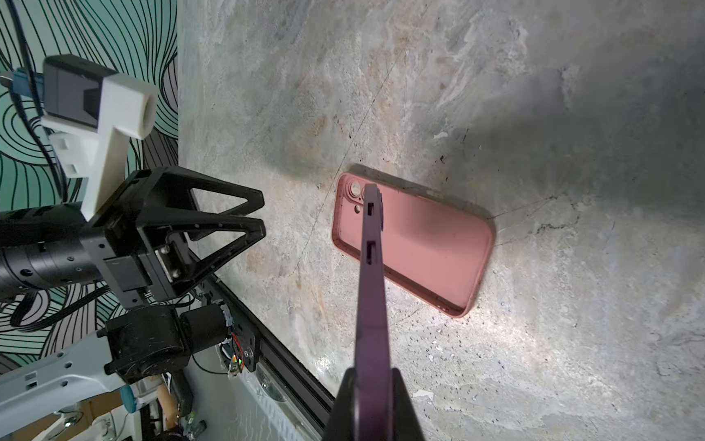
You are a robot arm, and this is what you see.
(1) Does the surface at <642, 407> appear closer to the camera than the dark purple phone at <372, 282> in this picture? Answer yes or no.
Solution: no
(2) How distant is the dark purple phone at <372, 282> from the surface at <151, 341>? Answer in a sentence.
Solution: Measured point to point, the surface at <151, 341> and the dark purple phone at <372, 282> are 0.417 metres apart.
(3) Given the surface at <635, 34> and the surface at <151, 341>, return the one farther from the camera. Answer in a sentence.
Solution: Out of the surface at <635, 34> and the surface at <151, 341>, the one further from the camera is the surface at <151, 341>.
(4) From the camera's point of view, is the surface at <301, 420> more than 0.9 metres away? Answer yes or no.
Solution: no
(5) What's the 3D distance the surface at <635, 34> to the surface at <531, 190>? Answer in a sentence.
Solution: The surface at <531, 190> lies at a distance from the surface at <635, 34> of about 0.085 metres.
